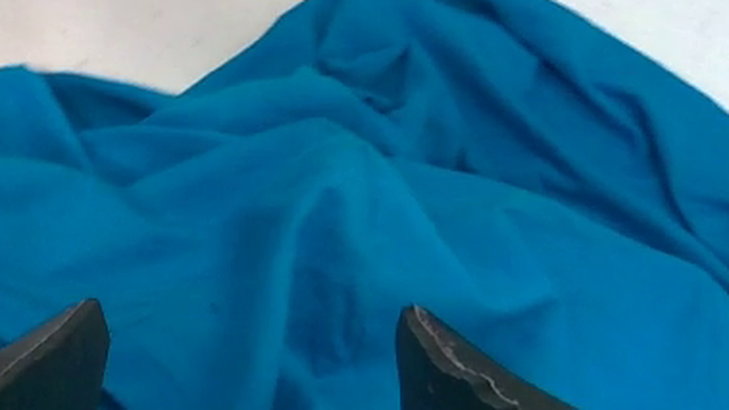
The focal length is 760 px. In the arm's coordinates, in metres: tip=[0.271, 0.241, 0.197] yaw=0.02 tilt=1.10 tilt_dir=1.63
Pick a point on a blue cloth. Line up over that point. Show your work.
Blue cloth: at (458, 153)
Spot straight below the gripper: (276, 345)
Offset right in the image ≈ 0.069 m
Offset up in the image ≈ 0.087 m
Image right, in the arm's axes = (cos(yaw), sin(yaw)) = (cos(0.02), sin(0.02)) = (1.000, 0.020)
Image up, in the arm's axes = (-sin(yaw), cos(yaw)) = (-0.020, 1.000)
Move = offset right × image right + offset up × image up = 0.069 × (1.000, 0.020) + 0.087 × (-0.020, 1.000) = (0.067, 0.088) m
Goal = tip + move = (0.271, 0.241) + (0.067, 0.088) = (0.338, 0.329) m
Distance to move = √(0.067² + 0.088²) = 0.111 m
Lined up before moving (within 0.02 m)? 0.111 ≥ 0.02, so no
